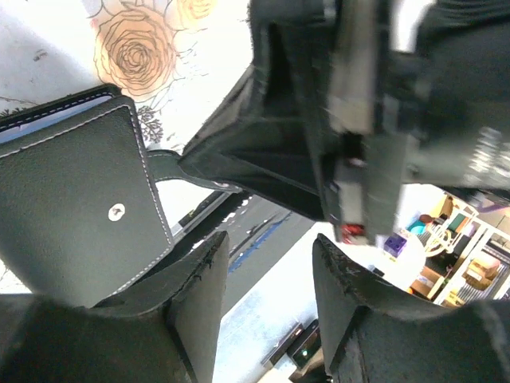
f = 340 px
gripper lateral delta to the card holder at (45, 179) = 9 centimetres left
